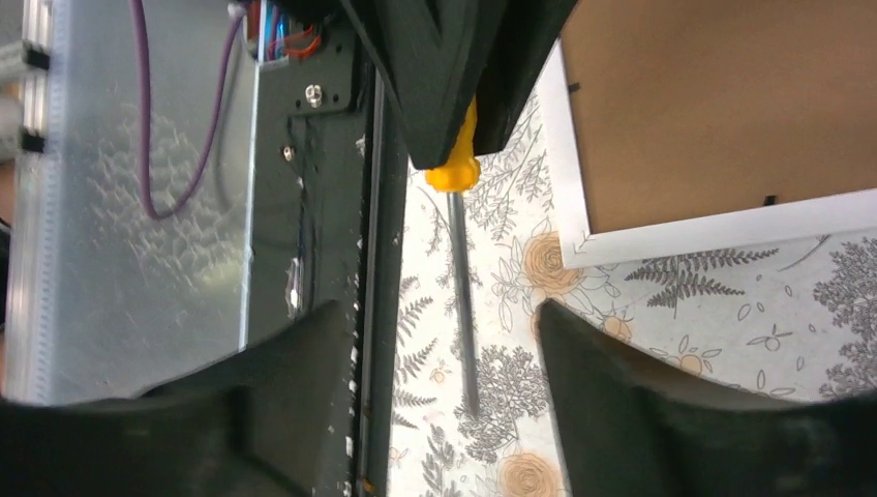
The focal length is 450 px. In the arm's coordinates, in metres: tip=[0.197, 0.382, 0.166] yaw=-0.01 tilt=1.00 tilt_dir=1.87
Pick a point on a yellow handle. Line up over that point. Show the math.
Yellow handle: pixel (452, 178)
Going straight down, the gripper lands at: (548, 294)
Gap right in the picture: about 0.013 m (measured parallel to the ground, though from here the point appears left of the landing spot)
Gap up in the picture: about 0.040 m
Picture right, in the arm's axes = (cos(yaw), sin(yaw)) = (cos(-0.01), sin(-0.01)) = (1.000, -0.010)
Picture up, in the arm's axes = (-sin(yaw), cos(yaw)) = (0.010, 1.000)
Move = gap right * picture right + gap up * picture up = 0.013 * (1.000, -0.010) + 0.040 * (0.010, 1.000) = (0.013, 0.040) m
Goal = tip + move = (0.197, 0.382) + (0.013, 0.040) = (0.210, 0.422) m
Length of the move = sqrt(0.013^2 + 0.040^2) = 0.042 m
Lined up already (within 0.02 m)? 0.042 >= 0.02, so no
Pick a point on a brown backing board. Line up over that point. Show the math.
Brown backing board: pixel (723, 100)
Going straight down, the gripper lands at: (548, 294)
Gap right in the picture: about 0.100 m
Gap up in the picture: about 0.103 m
Picture right, in the arm's axes = (cos(yaw), sin(yaw)) = (cos(-0.01), sin(-0.01)) = (1.000, -0.010)
Picture up, in the arm's axes = (-sin(yaw), cos(yaw)) = (0.010, 1.000)
Move = gap right * picture right + gap up * picture up = 0.100 * (1.000, -0.010) + 0.103 * (0.010, 1.000) = (0.101, 0.102) m
Goal = tip + move = (0.197, 0.382) + (0.101, 0.102) = (0.298, 0.484) m
Length of the move = sqrt(0.101^2 + 0.102^2) = 0.144 m
Lined up already (within 0.02 m)? 0.144 >= 0.02, so no
